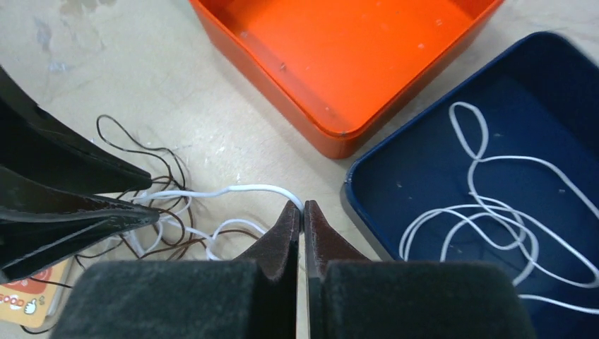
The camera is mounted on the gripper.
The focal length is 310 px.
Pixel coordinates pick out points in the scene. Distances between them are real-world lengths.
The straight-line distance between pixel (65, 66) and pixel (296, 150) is 23.4cm.
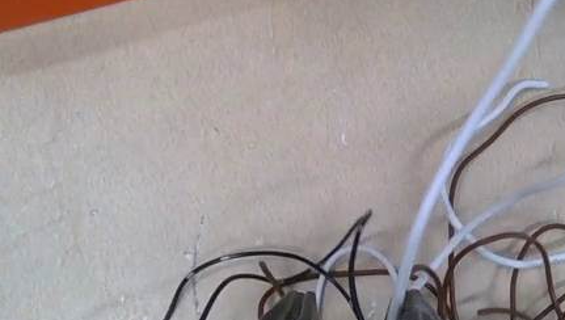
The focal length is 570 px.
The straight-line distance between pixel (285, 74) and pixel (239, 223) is 5.3cm.
